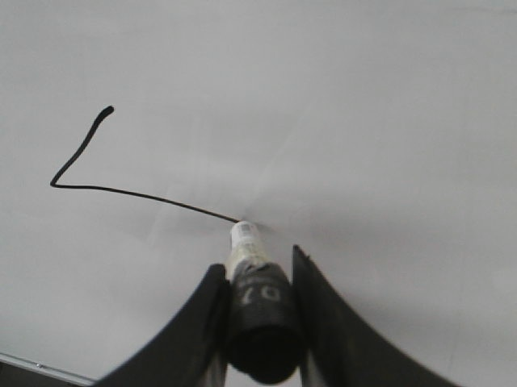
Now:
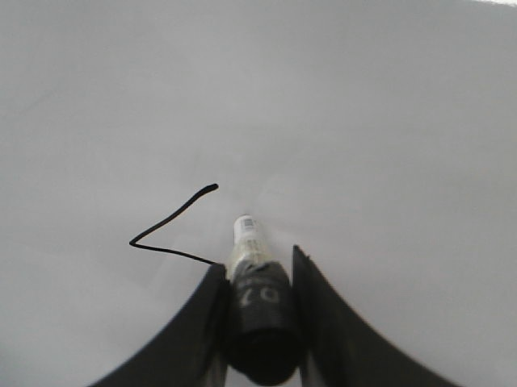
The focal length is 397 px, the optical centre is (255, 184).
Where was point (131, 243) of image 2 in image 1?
[52, 183]
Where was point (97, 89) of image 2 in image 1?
out of view
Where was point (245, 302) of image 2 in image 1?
on the gripper
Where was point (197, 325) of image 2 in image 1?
on the gripper
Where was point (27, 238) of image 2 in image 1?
out of view
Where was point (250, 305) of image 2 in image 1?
on the gripper
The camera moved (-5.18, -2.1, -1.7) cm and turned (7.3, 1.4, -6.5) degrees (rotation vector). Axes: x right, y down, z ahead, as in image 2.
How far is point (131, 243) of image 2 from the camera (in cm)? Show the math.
Same point in image 1: (52, 183)
Lens distortion: small
With the camera's turn undone = (52, 183) rotated by (-7.3, -1.4, 6.5) degrees = (37, 210)
Disparity in x = 37 - 131 = -94 px
Pixels from centre = 37 - 255 = -218 px
Depth = (focal length * move right - pixels from centre * move ahead) / disparity = (397 * (-5.18) - (-218) * (-1.7)) / (-94) = (-2056.46 - 370.6) / (-94) = -2427.06 / (-94) = 25.8 cm
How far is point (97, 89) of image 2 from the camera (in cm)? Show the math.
Same point in image 1: out of view, so can't triangulate
Depth by eye ≈ 23.2 cm
